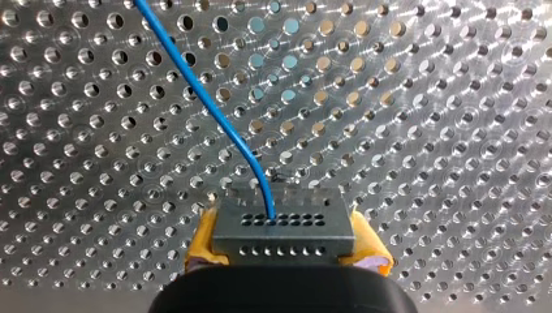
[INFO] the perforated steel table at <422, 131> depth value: 9.7 inches
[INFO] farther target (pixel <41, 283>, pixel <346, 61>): Pixel <41, 283>
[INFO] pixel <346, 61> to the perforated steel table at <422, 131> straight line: 2.6 inches
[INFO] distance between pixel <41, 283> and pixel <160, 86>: 7.4 inches
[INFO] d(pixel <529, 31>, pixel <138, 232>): 11.0 inches
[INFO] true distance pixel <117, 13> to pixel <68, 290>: 8.4 inches
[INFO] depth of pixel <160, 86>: 9.5 inches
